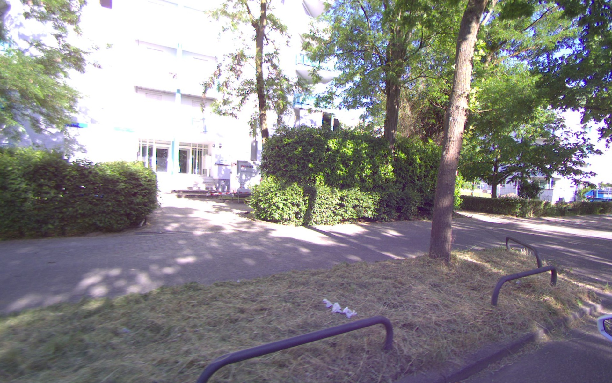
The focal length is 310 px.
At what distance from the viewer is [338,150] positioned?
10.5 meters

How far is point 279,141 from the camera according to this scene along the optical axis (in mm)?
10548

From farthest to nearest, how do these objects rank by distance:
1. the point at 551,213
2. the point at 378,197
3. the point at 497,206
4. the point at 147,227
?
1. the point at 551,213
2. the point at 497,206
3. the point at 378,197
4. the point at 147,227

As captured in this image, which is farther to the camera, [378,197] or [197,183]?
[197,183]

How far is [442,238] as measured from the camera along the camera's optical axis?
16.3 ft

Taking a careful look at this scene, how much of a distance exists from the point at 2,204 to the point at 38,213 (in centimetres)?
53

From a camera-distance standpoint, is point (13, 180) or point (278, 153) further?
point (278, 153)

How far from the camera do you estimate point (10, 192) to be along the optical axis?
18.6 ft

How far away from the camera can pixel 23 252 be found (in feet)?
16.5

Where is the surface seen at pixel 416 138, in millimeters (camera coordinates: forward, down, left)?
(13432, -2279, -4634)

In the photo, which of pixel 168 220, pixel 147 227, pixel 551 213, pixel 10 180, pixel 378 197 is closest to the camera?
pixel 10 180

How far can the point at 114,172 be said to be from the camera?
667cm

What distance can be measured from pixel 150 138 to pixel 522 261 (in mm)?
24265

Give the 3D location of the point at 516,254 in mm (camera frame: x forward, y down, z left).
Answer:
(6287, 1172, -4176)

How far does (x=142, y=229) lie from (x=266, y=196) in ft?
11.2

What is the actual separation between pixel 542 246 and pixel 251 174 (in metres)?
12.4

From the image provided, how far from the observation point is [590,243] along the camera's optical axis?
872cm

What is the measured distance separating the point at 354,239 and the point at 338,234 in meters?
0.67

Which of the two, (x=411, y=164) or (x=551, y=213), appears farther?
(x=551, y=213)

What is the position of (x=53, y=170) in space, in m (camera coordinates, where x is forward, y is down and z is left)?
(6.03, -0.43, 4.89)

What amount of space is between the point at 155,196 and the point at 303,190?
417 centimetres

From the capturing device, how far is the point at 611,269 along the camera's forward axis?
6.25 metres

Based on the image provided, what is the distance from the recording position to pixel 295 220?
365 inches
